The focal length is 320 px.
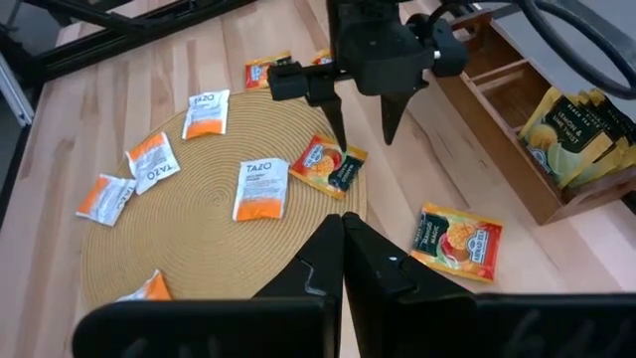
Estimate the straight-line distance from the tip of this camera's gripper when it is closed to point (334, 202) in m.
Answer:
0.255

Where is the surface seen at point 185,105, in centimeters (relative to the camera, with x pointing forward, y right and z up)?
(50.5, -20.5, 11.0)

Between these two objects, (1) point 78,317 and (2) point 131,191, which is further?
(2) point 131,191

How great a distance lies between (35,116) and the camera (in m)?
0.580

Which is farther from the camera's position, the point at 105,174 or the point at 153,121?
the point at 153,121

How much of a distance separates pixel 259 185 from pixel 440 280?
1.113 feet

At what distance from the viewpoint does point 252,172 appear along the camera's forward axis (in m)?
0.403

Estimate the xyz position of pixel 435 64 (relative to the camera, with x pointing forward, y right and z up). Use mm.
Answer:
(290, 107, 101)

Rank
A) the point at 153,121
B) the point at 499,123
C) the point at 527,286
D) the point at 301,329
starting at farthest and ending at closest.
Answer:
the point at 153,121
the point at 499,123
the point at 527,286
the point at 301,329

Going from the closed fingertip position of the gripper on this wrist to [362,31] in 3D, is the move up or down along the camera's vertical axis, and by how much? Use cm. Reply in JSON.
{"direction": "up", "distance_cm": 13.3}

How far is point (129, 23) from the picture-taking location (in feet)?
1.927

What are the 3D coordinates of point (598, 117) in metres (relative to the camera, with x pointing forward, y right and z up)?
(0.260, 0.229, 0.047)

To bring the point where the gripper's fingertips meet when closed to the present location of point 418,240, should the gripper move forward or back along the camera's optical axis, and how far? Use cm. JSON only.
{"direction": "forward", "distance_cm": 21.1}

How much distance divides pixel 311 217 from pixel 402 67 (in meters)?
0.188

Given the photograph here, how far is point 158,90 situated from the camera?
53.9 centimetres

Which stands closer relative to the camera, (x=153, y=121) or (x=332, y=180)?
(x=332, y=180)

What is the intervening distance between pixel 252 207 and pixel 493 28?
35.7 centimetres

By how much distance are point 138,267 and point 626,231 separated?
19.55 inches

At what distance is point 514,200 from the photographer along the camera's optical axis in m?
0.323

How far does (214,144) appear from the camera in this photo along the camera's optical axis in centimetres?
44.7

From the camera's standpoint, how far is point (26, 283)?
1.306 ft

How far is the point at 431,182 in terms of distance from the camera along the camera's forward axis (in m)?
0.353

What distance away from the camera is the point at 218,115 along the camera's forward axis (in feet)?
1.532

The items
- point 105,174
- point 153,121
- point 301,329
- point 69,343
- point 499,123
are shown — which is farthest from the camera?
point 153,121

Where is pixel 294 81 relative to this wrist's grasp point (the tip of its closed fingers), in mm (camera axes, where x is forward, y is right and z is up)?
(175, -30, 102)

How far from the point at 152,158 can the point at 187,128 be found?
63mm

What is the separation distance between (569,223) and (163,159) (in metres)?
0.476
